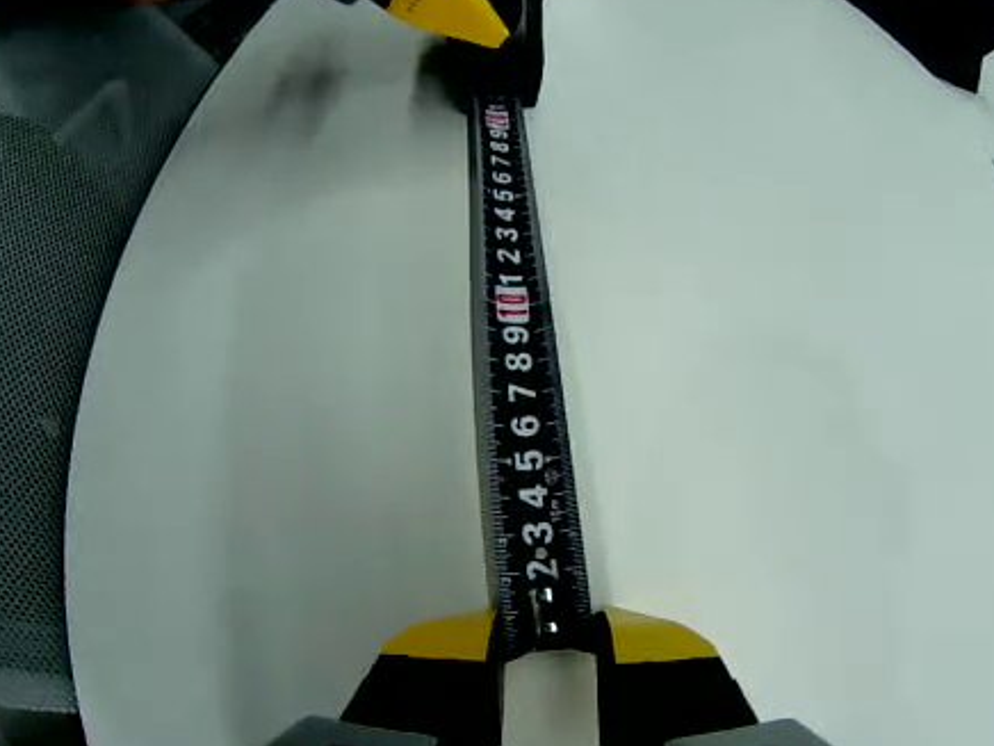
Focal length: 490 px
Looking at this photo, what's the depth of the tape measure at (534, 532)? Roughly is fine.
It's roughly 0.12 metres from the lens.
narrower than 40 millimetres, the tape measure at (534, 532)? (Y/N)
Y
